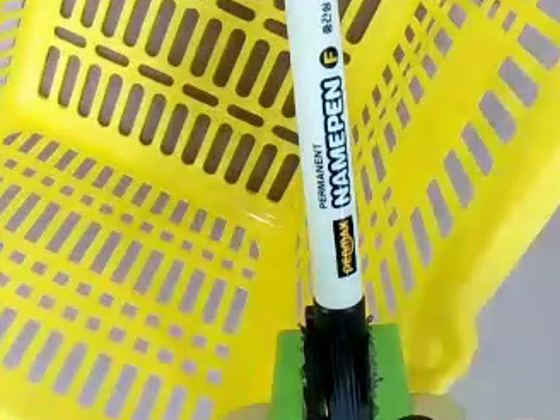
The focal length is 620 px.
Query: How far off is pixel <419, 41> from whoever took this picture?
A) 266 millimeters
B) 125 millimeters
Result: A)
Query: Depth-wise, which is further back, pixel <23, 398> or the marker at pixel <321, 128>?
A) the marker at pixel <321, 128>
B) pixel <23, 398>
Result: B)
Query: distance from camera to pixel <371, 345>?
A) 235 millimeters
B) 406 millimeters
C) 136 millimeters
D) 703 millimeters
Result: C)
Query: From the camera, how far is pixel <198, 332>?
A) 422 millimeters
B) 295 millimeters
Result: B)
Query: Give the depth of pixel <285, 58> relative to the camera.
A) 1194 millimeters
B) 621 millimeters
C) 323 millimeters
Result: C)
